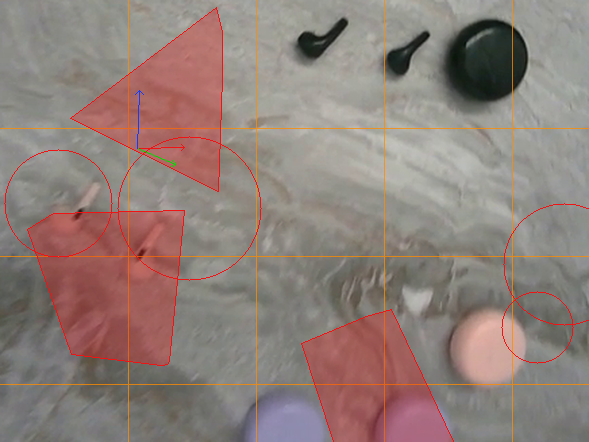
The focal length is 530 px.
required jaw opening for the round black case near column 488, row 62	1.8 inches
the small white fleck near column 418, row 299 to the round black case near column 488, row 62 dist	6.0 inches
